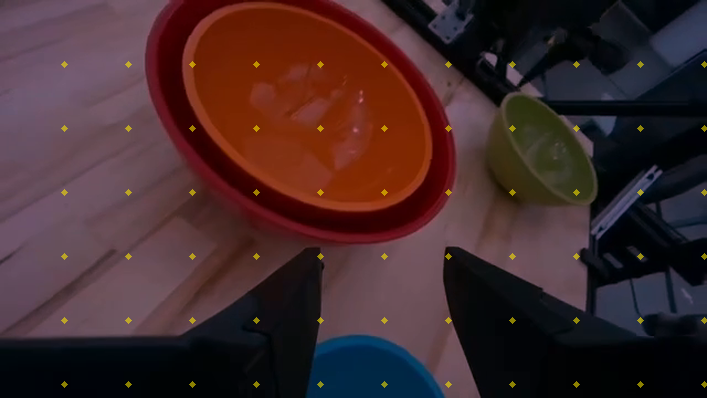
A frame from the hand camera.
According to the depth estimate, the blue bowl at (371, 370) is 27.3cm from the camera.
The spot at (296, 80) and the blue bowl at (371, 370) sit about 27.5cm from each other.
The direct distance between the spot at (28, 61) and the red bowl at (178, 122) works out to 19.0cm.
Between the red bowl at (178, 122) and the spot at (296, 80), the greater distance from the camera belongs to the spot at (296, 80).
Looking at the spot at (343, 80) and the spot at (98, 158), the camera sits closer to the spot at (98, 158).
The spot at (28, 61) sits 30.1cm from the camera.
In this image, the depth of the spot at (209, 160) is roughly 23.6cm.
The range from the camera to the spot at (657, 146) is 61.2cm.
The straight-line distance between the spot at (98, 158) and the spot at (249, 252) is 14.5cm.
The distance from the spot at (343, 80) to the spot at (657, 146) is 59.0cm.
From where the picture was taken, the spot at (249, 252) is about 31.8cm away.
